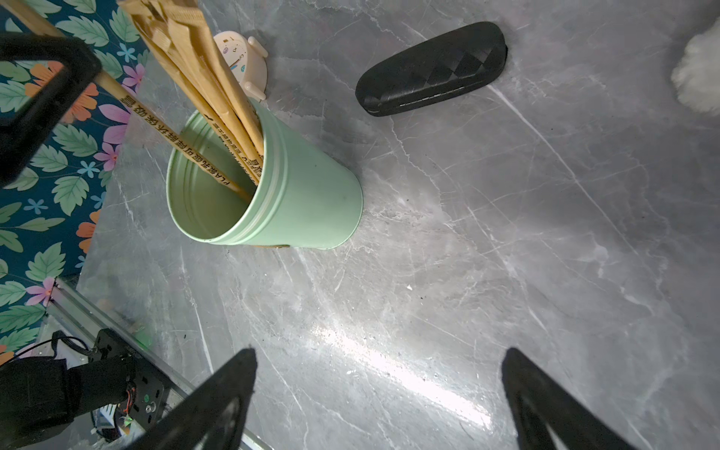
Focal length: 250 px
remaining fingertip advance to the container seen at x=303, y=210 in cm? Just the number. 13.0
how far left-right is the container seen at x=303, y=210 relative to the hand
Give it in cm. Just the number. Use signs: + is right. -5.7
